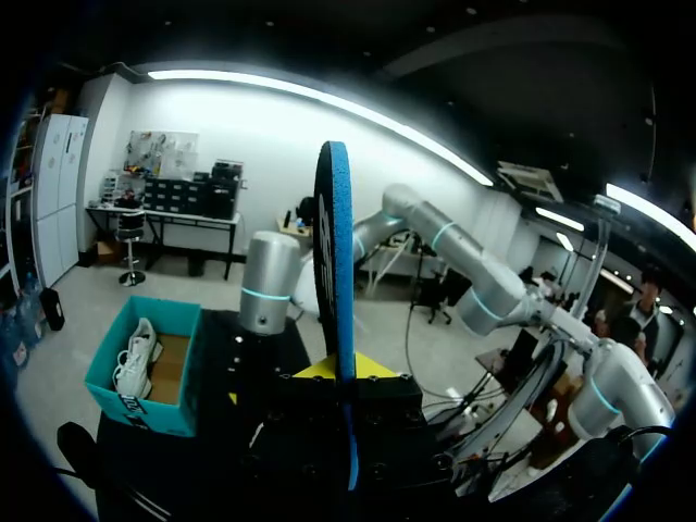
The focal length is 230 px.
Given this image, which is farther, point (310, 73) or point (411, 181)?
point (411, 181)

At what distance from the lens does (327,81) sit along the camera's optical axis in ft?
7.200

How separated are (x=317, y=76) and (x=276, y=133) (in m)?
0.924

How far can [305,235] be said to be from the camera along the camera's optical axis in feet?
8.528

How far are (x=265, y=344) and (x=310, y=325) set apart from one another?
6.312 ft

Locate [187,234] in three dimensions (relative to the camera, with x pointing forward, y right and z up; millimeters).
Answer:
(2578, -2214, 449)

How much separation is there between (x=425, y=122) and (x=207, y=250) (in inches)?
146.82

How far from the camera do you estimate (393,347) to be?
7.513ft

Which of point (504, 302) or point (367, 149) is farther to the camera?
point (367, 149)

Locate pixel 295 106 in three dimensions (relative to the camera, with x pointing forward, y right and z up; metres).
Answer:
(2.433, -0.703, 2.126)

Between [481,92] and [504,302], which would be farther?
[481,92]

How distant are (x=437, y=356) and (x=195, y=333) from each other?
2433 millimetres

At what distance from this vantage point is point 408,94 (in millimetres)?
2556

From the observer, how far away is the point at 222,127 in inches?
86.14

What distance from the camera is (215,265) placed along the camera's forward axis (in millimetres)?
2789

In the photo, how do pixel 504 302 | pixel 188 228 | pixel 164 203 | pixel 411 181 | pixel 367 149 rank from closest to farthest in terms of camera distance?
pixel 504 302, pixel 164 203, pixel 188 228, pixel 367 149, pixel 411 181

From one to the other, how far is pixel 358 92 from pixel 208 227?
2.698m

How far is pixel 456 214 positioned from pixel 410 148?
1668mm

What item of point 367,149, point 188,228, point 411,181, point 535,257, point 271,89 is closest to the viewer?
point 271,89

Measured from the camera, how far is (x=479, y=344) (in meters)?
2.783

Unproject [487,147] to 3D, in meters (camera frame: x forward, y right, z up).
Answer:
(3.376, 2.673, 2.297)

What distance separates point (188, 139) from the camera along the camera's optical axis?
2035 millimetres

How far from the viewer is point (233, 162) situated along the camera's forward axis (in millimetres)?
2230
